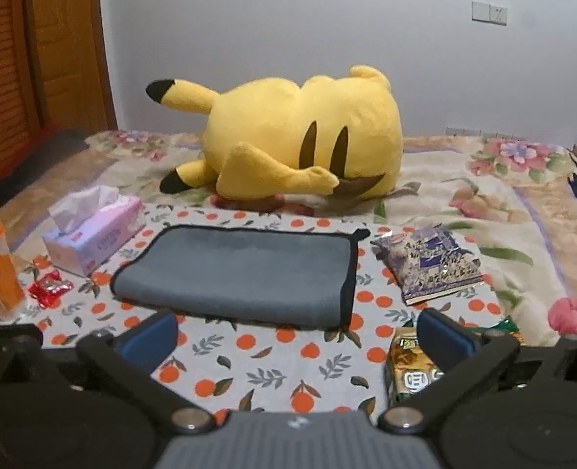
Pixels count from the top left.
Q: Is the point at (x=6, y=186) more in the foreground than the point at (x=333, y=318)? Return a boolean.
A: false
Q: How much distance separates the camera from the point at (x=296, y=21)? Report lengths in cm.
A: That's 145.7 cm.
Q: Measure how far the point at (x=109, y=23) and the point at (x=372, y=383) are from each other. Report lengths in cm.
A: I get 216.6 cm.
Q: Which would the camera see as farther away: the point at (x=109, y=23) or the point at (x=538, y=19)?
A: The point at (x=109, y=23).
Q: Depth of the point at (x=153, y=235) from the viewer? Report lengths in cm.
A: It's about 57.1 cm away.
Q: Tell me how far into the scene the point at (x=372, y=383) sits, measured from the camera. Report lengths in cm.
A: I'd say 31.8 cm.
Q: Straight-line distance, the point at (x=538, y=19) to the point at (x=333, y=318)? Report lengths in cm.
A: approx 170.0 cm
